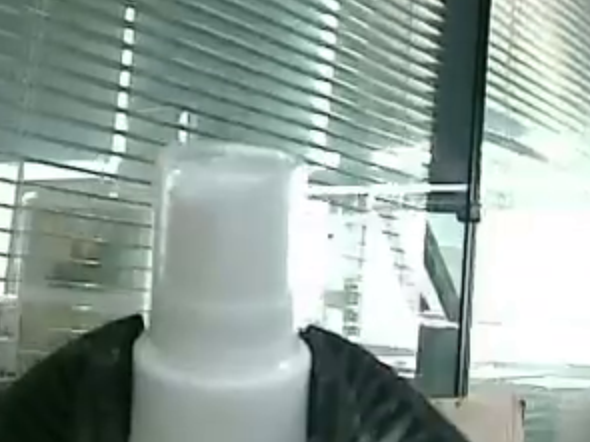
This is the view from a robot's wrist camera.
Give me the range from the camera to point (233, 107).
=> approximately 88.8 centimetres
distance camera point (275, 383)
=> approximately 12.0 centimetres
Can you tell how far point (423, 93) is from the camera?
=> approximately 113.2 centimetres
